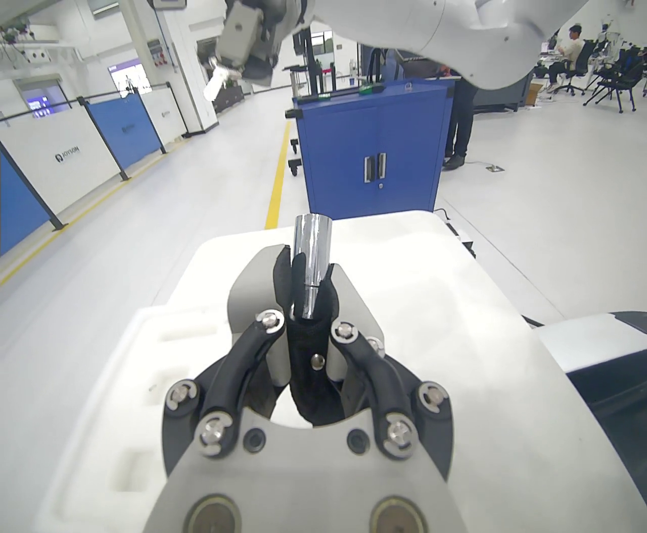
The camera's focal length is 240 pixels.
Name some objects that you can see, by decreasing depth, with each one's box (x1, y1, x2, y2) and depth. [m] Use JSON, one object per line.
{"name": "white partition panel", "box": [141, 88, 187, 145], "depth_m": 4.505}
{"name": "cardboard box", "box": [526, 82, 544, 106], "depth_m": 3.669}
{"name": "blue partition panel", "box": [89, 94, 161, 169], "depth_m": 3.658}
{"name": "blue metal cabinet", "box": [297, 80, 453, 220], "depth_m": 1.037}
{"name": "white foam tray", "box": [35, 306, 308, 533], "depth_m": 0.228}

